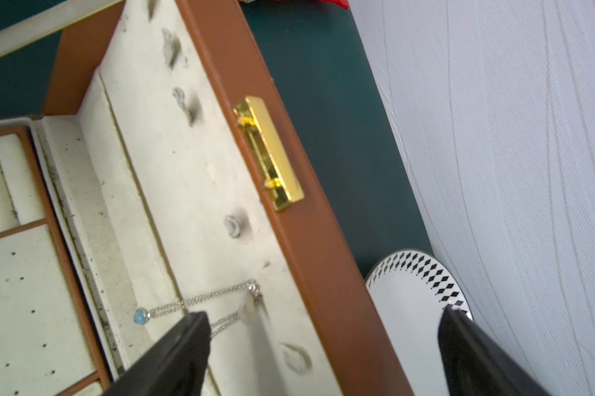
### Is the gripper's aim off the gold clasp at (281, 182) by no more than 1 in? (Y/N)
N

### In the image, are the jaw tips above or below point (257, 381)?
In the image, the jaw tips are above point (257, 381).

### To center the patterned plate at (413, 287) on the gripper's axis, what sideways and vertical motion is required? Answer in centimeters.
The in-plane displacement from the gripper axis to the patterned plate at (413, 287) amounts to 12.7 cm right and 23.0 cm down.

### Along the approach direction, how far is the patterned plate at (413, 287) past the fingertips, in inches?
The patterned plate at (413, 287) lies ahead of the gripper tips, along the gripper axis, by 8.8 in.

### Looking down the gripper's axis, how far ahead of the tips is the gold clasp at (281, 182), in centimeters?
Only counting the approach direction, the gold clasp at (281, 182) is forward of the fingertip plane by 1.4 cm.

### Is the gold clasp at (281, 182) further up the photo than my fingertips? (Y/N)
Y.

